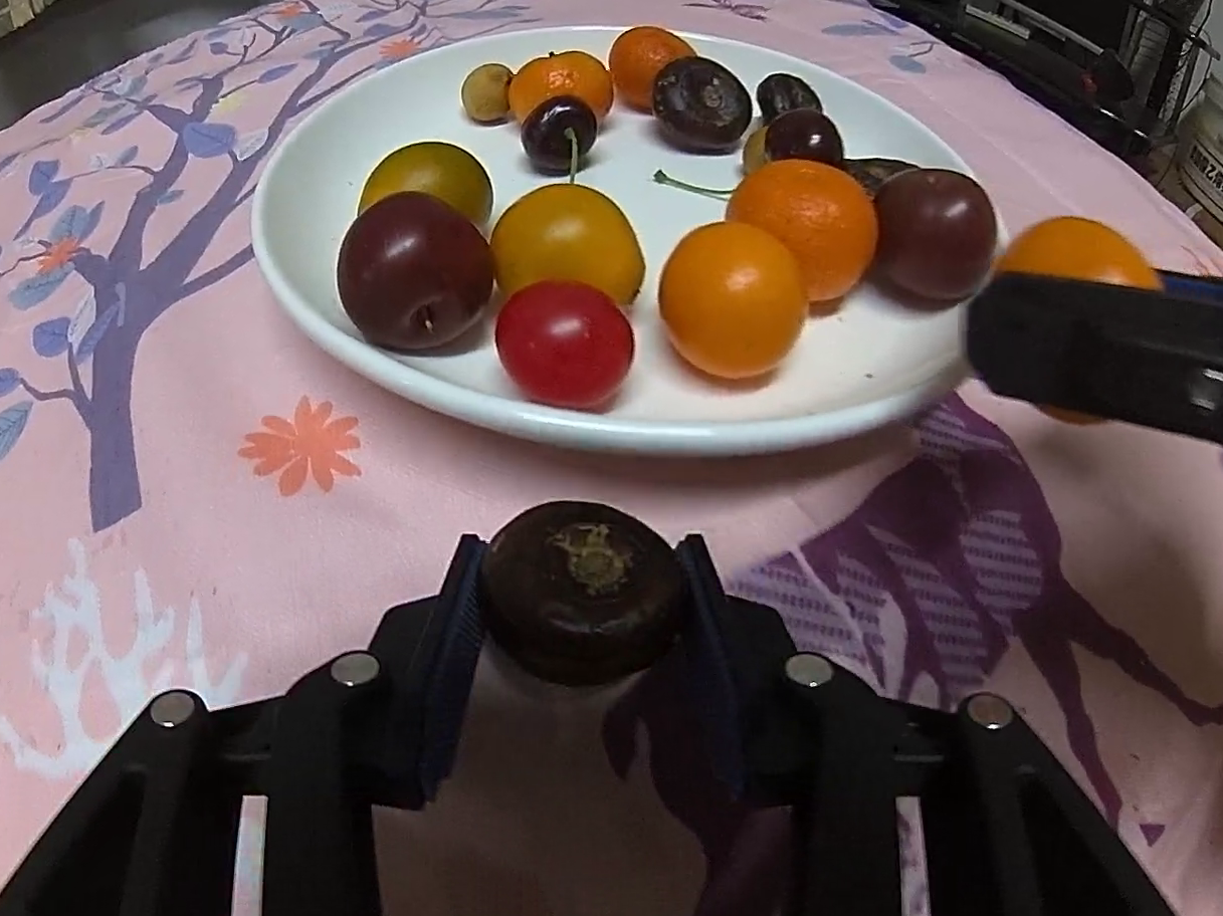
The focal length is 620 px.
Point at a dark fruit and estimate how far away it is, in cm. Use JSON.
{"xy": [412, 264], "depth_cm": 13.6}
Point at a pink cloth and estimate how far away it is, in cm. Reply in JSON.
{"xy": [82, 482], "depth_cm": 13.9}
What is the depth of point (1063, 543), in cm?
13.1
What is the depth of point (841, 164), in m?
0.18
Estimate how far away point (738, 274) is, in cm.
13.6
